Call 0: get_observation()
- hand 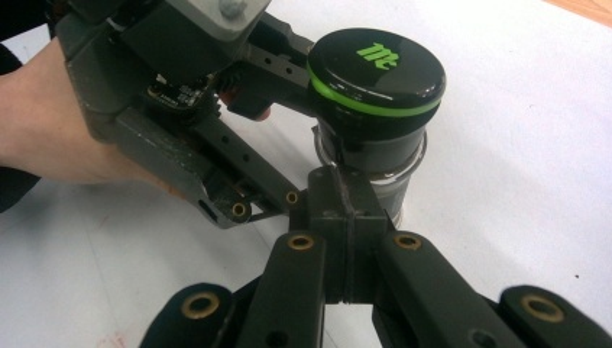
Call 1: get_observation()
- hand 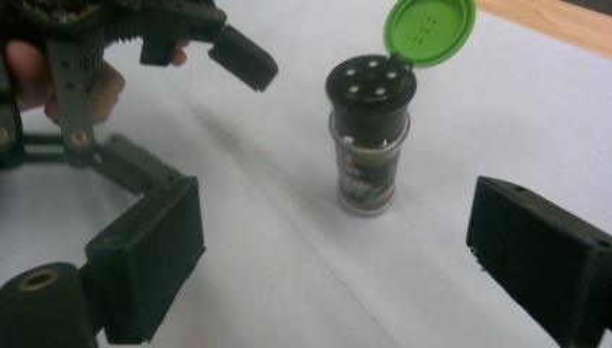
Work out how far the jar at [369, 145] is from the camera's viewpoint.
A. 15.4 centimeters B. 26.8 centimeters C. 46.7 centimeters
A. 15.4 centimeters

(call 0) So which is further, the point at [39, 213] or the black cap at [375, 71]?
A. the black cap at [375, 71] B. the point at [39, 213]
B. the point at [39, 213]

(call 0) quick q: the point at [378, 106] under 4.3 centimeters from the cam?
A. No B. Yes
A. No

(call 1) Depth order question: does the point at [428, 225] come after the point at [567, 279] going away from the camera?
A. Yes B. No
A. Yes

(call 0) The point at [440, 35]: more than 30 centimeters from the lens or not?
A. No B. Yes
A. No

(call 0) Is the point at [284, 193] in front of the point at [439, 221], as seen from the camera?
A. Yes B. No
A. Yes

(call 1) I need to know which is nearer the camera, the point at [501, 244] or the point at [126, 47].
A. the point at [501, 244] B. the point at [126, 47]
A. the point at [501, 244]

